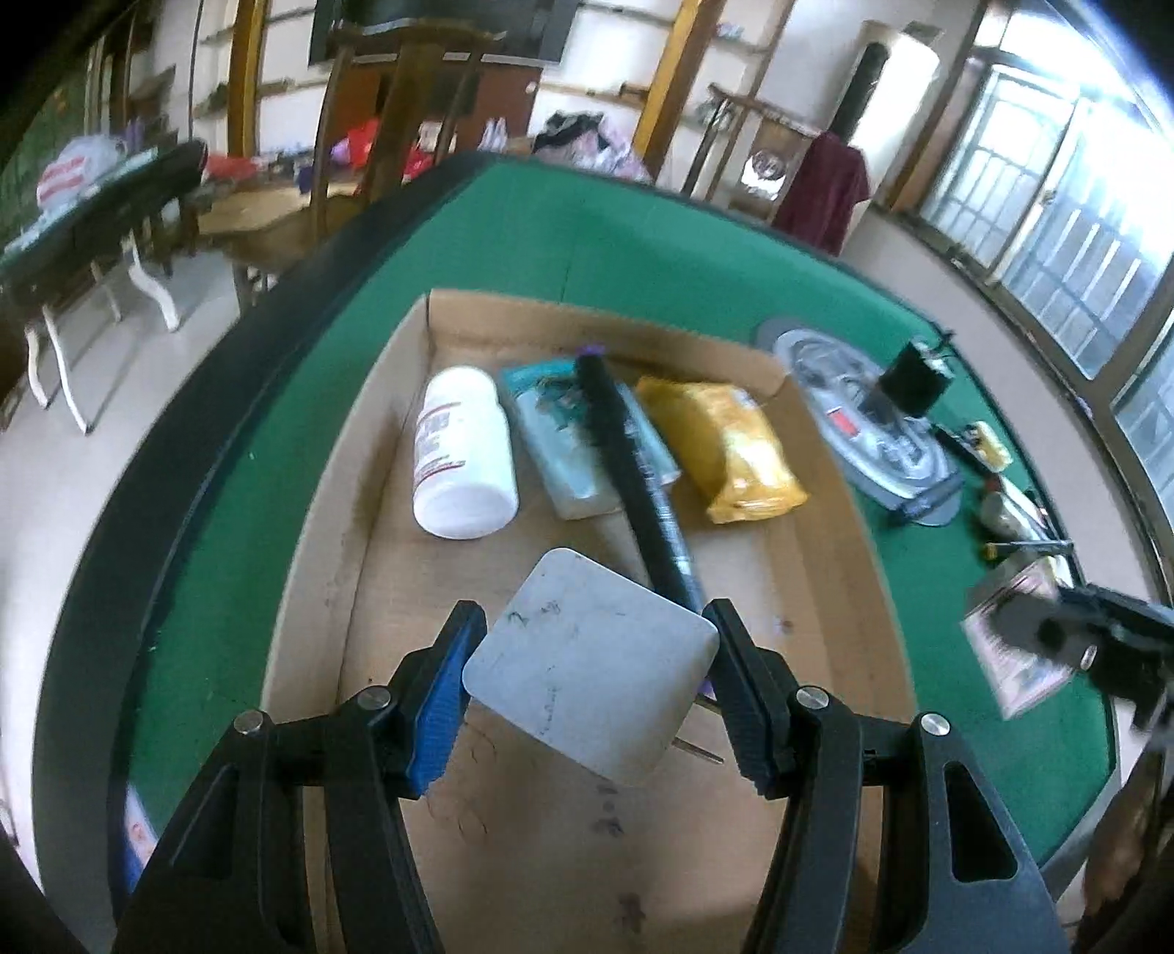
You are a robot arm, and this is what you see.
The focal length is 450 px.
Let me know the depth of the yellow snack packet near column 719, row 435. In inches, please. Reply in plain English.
From the viewpoint of this photo, the yellow snack packet near column 719, row 435 is 7.5 in away.
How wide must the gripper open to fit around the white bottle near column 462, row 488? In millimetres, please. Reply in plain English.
The white bottle near column 462, row 488 measures 34 mm across.
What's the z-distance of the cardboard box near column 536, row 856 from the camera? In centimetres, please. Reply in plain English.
Measured from the camera, the cardboard box near column 536, row 856 is 10.1 cm away.
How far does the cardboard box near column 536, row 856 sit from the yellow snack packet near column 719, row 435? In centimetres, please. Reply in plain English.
The yellow snack packet near column 719, row 435 and the cardboard box near column 536, row 856 sit about 17.5 cm from each other.
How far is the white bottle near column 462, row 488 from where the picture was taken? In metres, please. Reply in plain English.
Seen from the camera, the white bottle near column 462, row 488 lies at a depth of 0.139 m.
